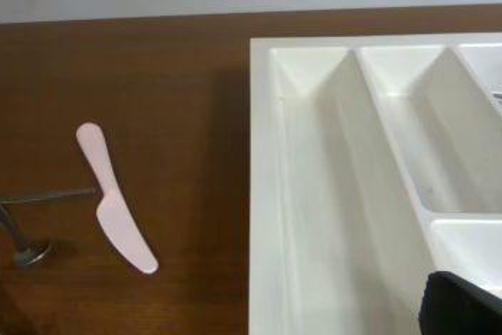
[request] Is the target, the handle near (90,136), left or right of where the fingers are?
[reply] Left
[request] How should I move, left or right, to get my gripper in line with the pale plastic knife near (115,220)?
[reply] Left
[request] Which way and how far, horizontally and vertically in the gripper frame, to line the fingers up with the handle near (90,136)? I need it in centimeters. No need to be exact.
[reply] Left 10 cm and down 11 cm
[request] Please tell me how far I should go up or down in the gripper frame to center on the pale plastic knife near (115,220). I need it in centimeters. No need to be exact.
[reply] Down 12 cm
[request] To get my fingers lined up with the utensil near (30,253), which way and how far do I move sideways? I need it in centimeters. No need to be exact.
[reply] Left 12 cm
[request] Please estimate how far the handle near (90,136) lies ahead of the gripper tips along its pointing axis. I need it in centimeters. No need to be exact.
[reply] 29 cm
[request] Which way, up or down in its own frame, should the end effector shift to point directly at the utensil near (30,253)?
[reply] Down
